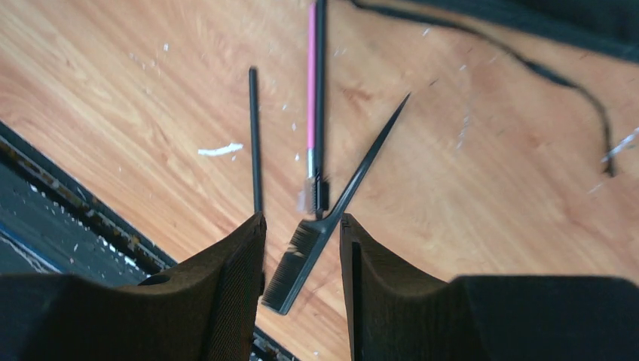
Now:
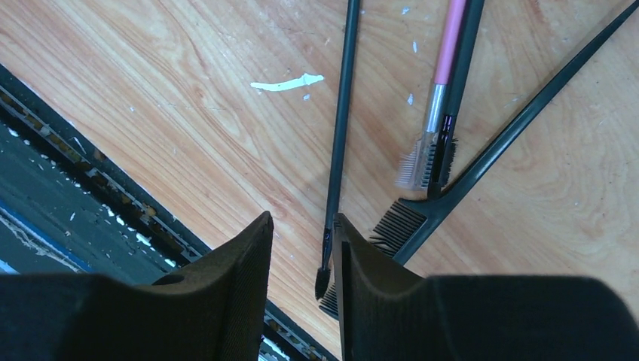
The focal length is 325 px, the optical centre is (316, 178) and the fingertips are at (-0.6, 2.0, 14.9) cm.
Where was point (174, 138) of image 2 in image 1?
[150, 187]
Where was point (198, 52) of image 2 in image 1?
[163, 132]
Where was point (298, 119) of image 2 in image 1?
[230, 172]
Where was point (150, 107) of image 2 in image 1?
[132, 167]
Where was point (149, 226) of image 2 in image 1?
[134, 252]
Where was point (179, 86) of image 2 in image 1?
[151, 154]
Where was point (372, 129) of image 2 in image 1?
[277, 176]
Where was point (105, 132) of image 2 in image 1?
[101, 185]
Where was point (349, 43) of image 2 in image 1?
[254, 124]
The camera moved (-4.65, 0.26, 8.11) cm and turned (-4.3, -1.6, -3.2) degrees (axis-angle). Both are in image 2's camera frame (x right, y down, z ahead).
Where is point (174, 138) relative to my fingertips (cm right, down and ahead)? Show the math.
In image 1: (150, 187)
Lens distortion: small
Without the rotation = (150, 187) rotated by (4.3, 1.6, 3.2) degrees = (161, 154)
Shift in y = 154 - 138 = 16 px
Pixels from centre = 154 - 178 = -24 px
Depth = (focal length * move down - pixels from centre * move ahead) / shift = (325 * 0.26 - (-24) * 8.11) / 16 = (84.5 - (-194.64)) / 16 = 279.14 / 16 = 17.4 cm
Right of the camera = (x - centre x) * depth / focal length = (174 - 316) * 17.4 / 325 = -7.6 cm
Down from the camera = (y - centre y) * depth / focal length = (138 - 178) * 17.4 / 325 = -2.1 cm
From the fingertips = (right, down, depth) - fingertips = (-7.6, -2.1, 17.4) - (-0.6, 2.0, 14.9) = (-7.0, -4.1, 2.5) cm
Between the fingers? no
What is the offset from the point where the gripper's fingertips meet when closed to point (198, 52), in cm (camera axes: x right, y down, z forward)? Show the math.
In image 1: (163, 132)
Lens distortion: small
Without the rotation = (163, 132) rotated by (4.3, 1.6, 3.2) degrees = (175, 99)
Shift in y = 99 - 52 = 47 px
Pixels from centre = 99 - 178 = -79 px
Depth = (focal length * move down - pixels from centre * move ahead) / shift = (325 * 0.26 - (-79) * 8.11) / 47 = (84.5 - (-640.69)) / 47 = 725.19 / 47 = 15.4 cm
Right of the camera = (x - centre x) * depth / focal length = (198 - 316) * 15.4 / 325 = -5.6 cm
Down from the camera = (y - centre y) * depth / focal length = (52 - 178) * 15.4 / 325 = -6.0 cm
From the fingertips = (right, down, depth) - fingertips = (-5.6, -6.0, 15.4) - (-0.6, 2.0, 14.9) = (-5.0, -8.0, 0.5) cm
Between the fingers? no
